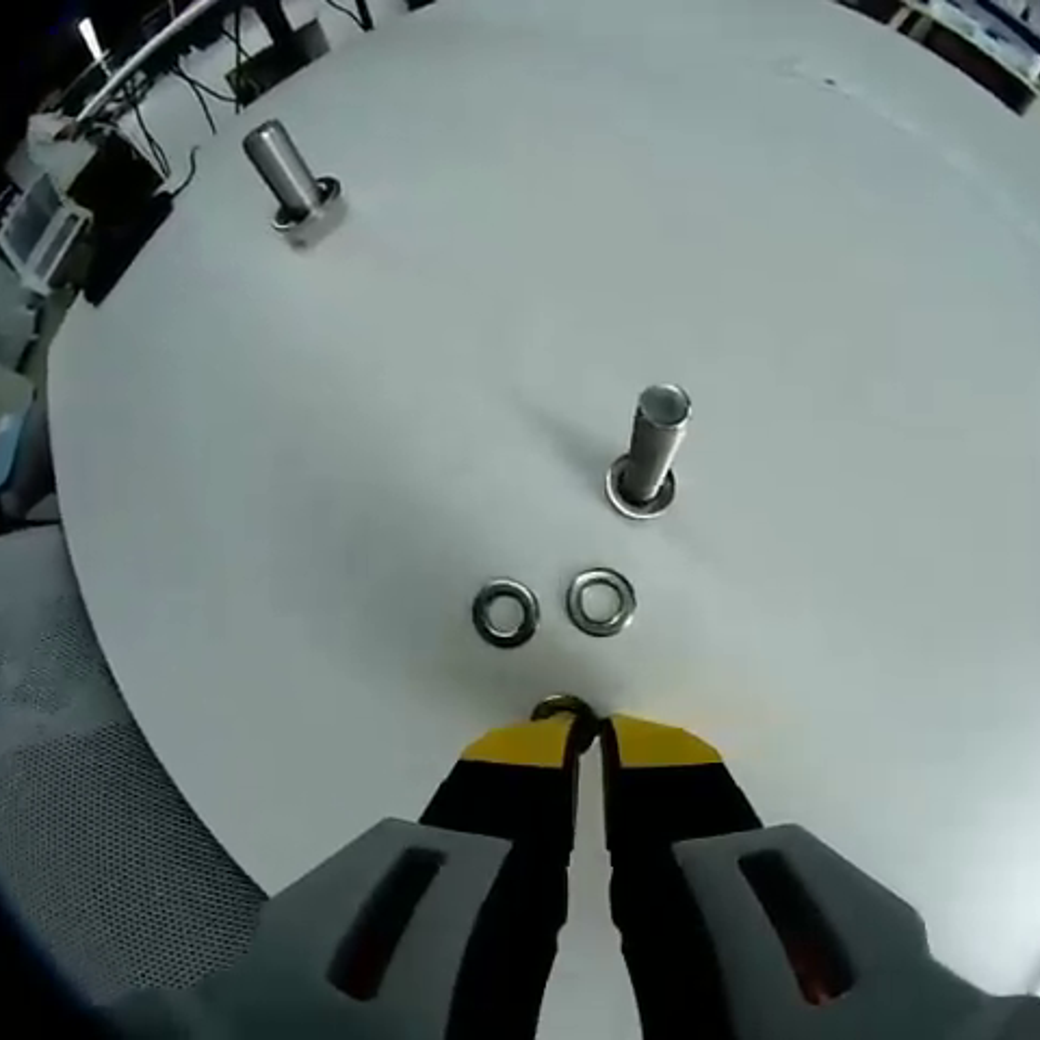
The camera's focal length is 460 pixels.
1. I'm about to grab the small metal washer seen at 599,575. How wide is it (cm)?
Roughly 1.9 cm.
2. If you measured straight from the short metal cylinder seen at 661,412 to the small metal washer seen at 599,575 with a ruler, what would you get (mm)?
Roughly 63 mm.
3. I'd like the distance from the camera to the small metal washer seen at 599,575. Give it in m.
Roughly 0.126 m.
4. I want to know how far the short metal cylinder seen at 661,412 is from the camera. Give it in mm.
Roughly 74 mm.
